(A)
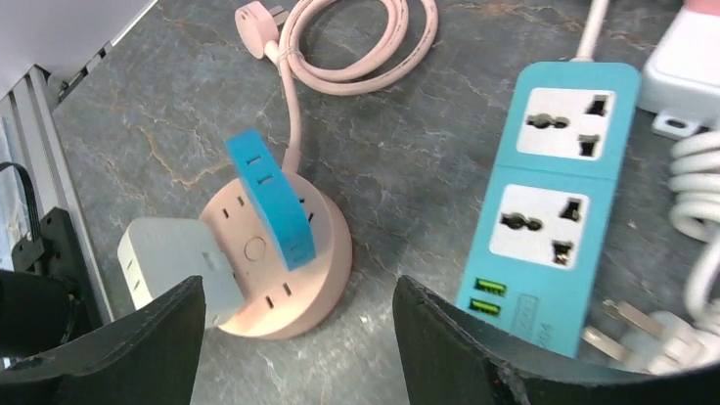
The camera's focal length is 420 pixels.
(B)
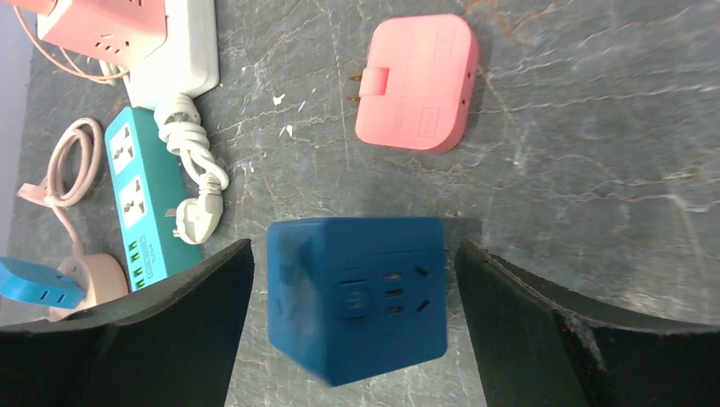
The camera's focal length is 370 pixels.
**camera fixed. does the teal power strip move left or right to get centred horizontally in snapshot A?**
left

